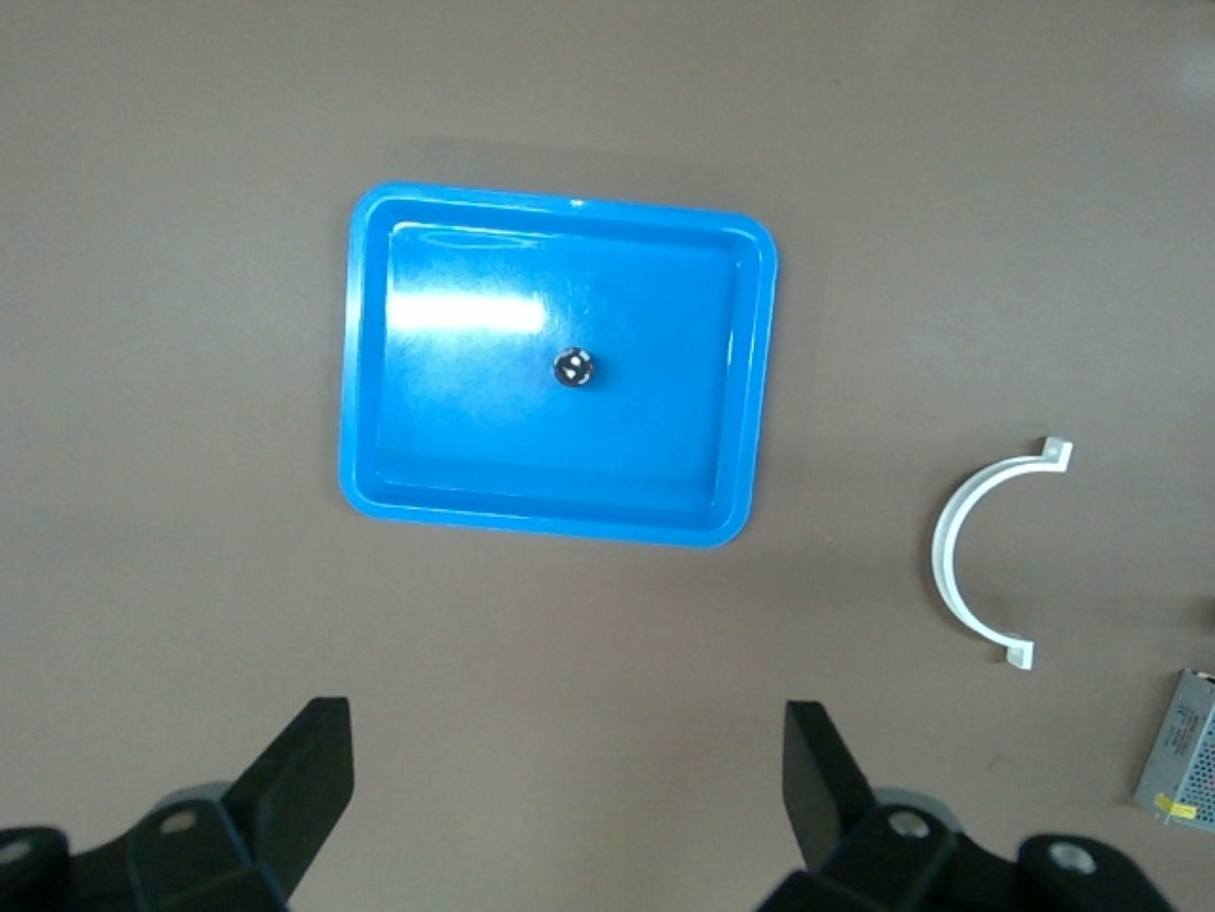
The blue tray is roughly 33.4 centimeters across.
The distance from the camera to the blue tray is 56.9 centimeters.
